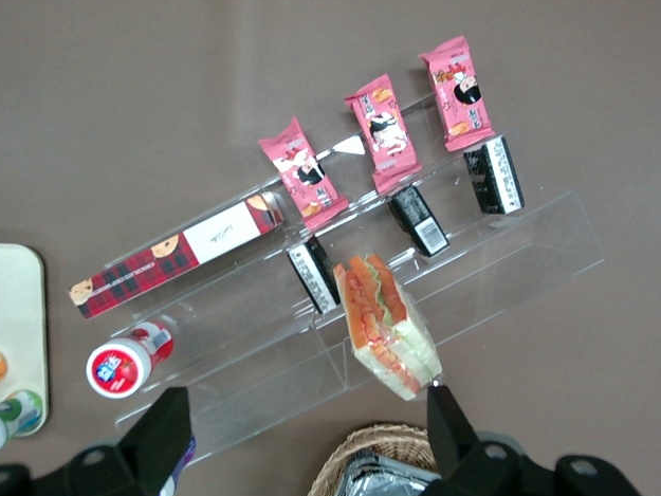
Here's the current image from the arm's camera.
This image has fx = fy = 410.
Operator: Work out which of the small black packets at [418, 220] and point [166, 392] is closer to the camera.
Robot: point [166, 392]
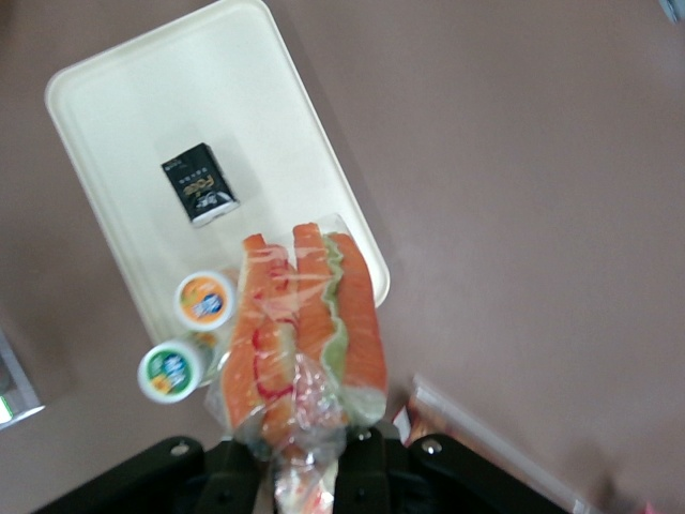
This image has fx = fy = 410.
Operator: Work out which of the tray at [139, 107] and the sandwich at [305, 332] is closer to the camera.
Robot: sandwich
